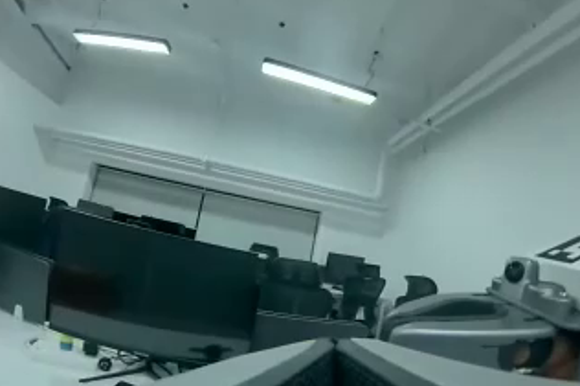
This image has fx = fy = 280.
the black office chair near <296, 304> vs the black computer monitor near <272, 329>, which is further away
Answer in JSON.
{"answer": "black office chair"}
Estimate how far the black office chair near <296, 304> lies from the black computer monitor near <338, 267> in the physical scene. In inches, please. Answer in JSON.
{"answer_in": 79.8}
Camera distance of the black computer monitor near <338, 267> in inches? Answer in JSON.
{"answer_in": 146.6}
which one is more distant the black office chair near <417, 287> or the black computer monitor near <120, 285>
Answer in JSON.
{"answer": "black office chair"}
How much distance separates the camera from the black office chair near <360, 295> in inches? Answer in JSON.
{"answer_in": 127.1}
